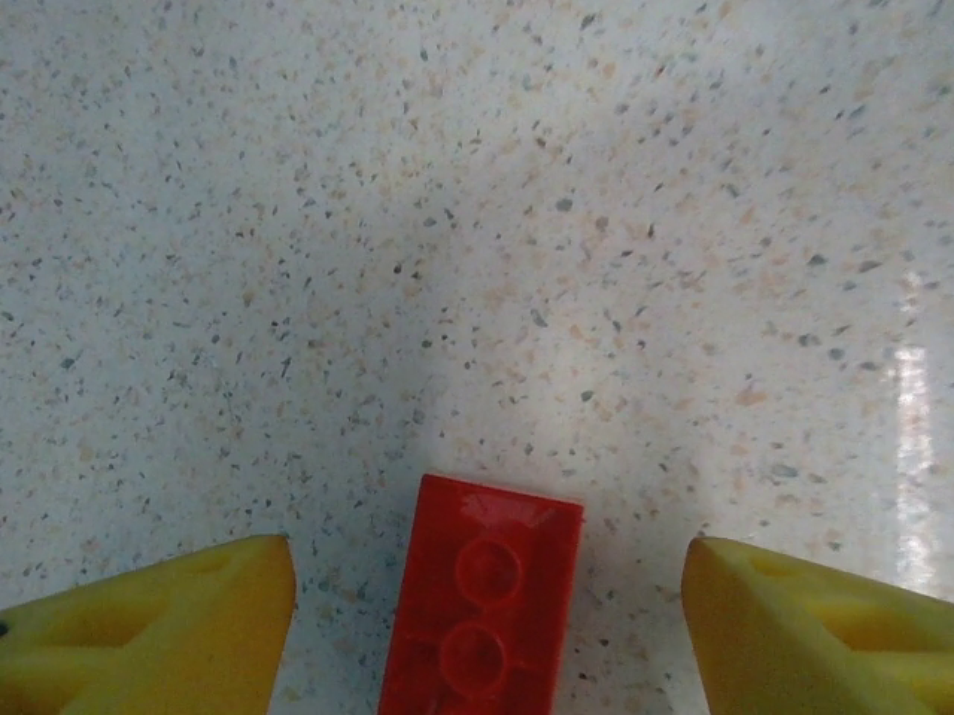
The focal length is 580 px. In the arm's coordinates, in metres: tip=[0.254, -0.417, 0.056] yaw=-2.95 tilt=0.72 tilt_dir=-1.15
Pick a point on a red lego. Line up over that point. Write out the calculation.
Red lego: at (480, 611)
Going straight down, the gripper lands at: (502, 557)
Error right in the picture ≈ -0.004 m
Error up in the picture ≈ -0.010 m
Picture right, in the arm's axes = (cos(yaw), sin(yaw)) = (cos(-2.95), sin(-2.95)) = (-0.982, -0.190)
Picture up, in the arm's axes = (-sin(yaw), cos(yaw)) = (0.190, -0.982)
Move = error right · picture right + error up · picture up = -0.004 · (-0.982, -0.190) + (-0.010) · (0.190, -0.982) = (0.002, 0.011) m
New position = tip + move = (0.254, -0.417) + (0.002, 0.011) = (0.256, -0.406) m
Distance to move = √(0.002² + 0.011²) = 0.011 m
Lined up already (within 0.02 m)? 0.011 < 0.02, so yes
